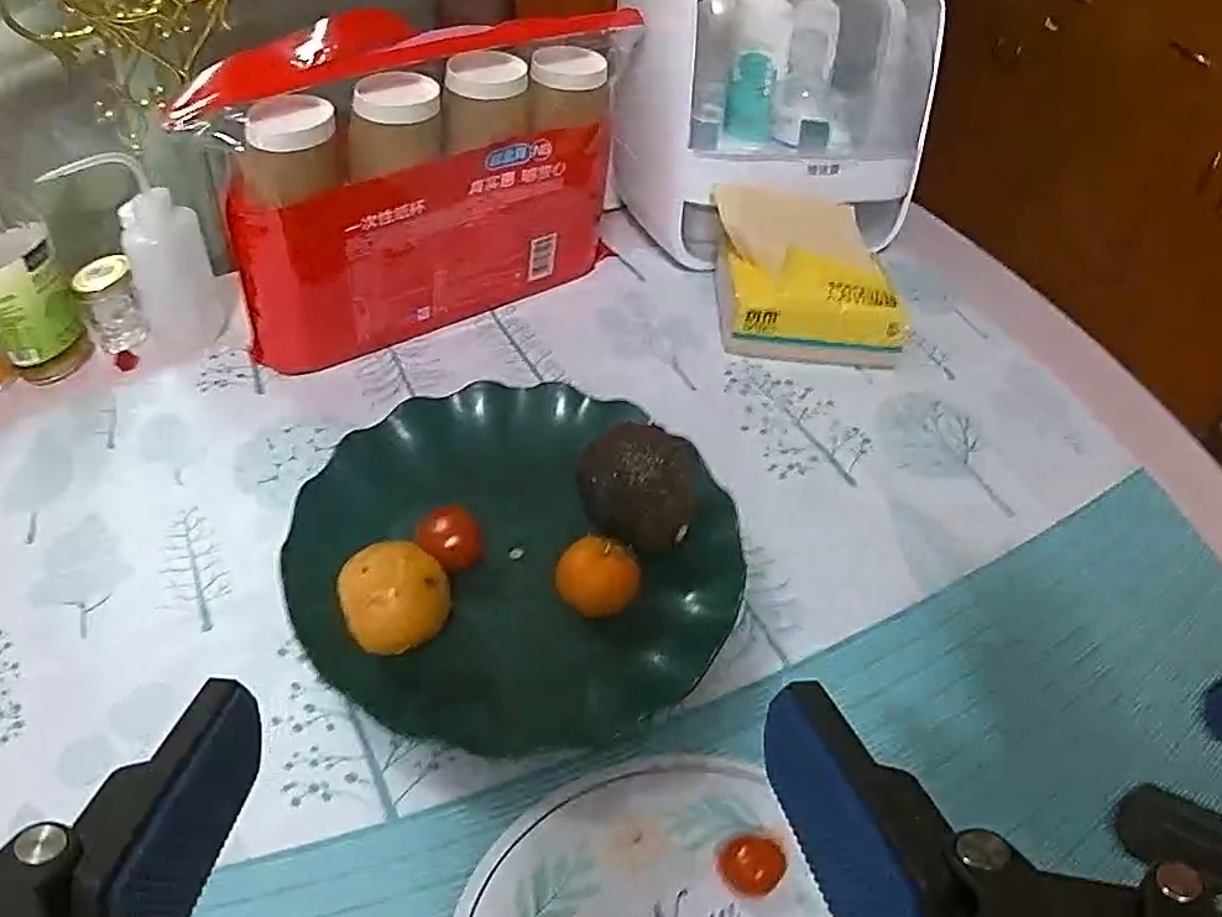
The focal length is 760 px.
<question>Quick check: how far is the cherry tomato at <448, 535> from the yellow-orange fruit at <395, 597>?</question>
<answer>5.6 cm</answer>
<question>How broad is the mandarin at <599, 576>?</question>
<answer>4.1 cm</answer>
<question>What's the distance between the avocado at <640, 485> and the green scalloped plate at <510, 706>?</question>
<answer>12.7 cm</answer>
